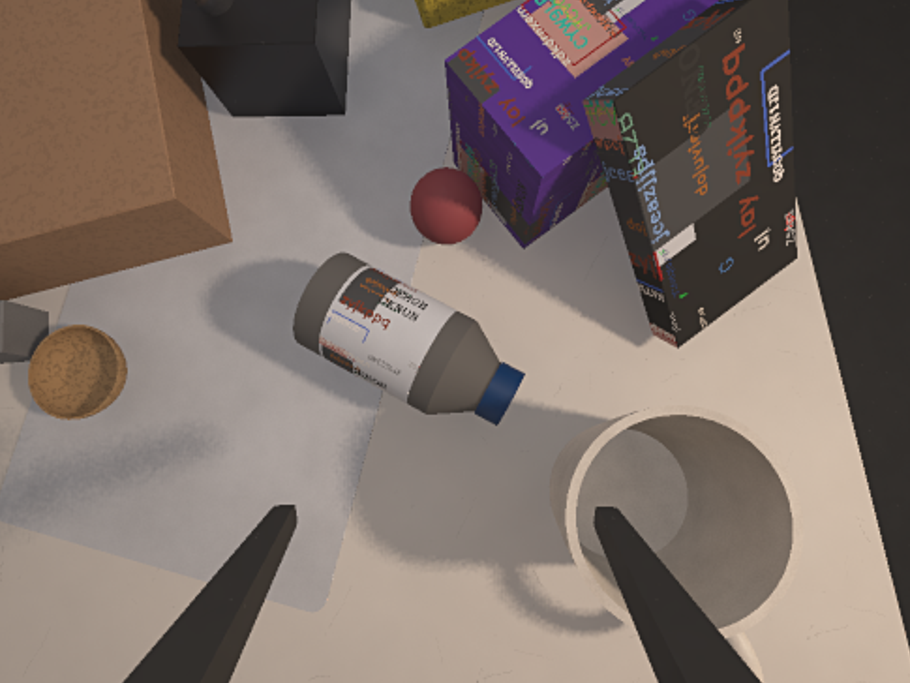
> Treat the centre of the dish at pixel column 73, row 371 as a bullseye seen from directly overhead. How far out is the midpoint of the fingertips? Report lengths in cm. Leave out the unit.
22
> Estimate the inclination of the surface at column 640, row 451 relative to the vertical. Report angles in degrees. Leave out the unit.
90
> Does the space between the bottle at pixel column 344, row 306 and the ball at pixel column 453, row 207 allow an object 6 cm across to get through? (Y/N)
N
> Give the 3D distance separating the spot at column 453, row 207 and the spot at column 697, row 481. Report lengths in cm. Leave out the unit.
19
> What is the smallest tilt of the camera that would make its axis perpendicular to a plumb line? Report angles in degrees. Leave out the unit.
79
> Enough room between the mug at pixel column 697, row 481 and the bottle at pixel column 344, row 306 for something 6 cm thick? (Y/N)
N
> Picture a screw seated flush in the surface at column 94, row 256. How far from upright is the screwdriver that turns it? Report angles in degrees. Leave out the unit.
90
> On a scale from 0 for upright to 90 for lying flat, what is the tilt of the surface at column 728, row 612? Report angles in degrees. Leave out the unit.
3
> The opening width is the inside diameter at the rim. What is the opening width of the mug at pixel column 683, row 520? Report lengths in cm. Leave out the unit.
8
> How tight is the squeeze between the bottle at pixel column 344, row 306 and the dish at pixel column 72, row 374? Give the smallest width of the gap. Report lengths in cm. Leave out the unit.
11
